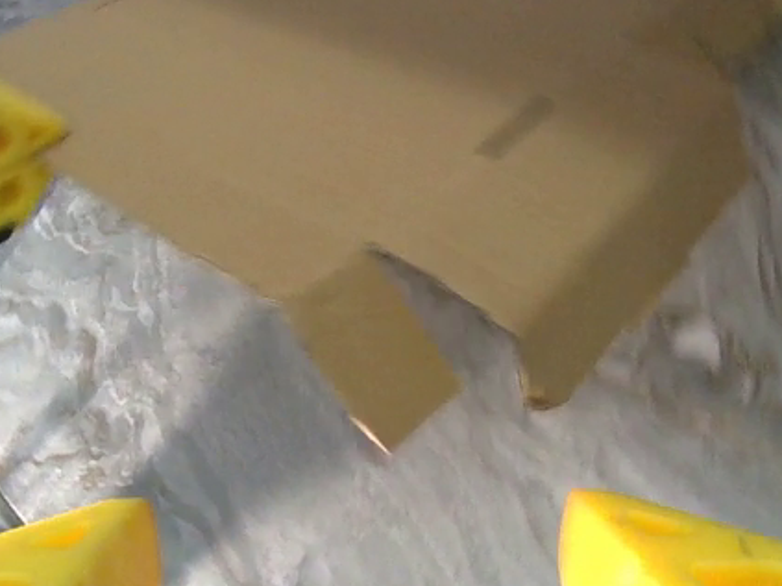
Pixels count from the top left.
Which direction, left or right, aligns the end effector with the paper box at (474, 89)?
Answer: right
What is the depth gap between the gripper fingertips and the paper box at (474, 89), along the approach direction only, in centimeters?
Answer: 18.1 centimeters
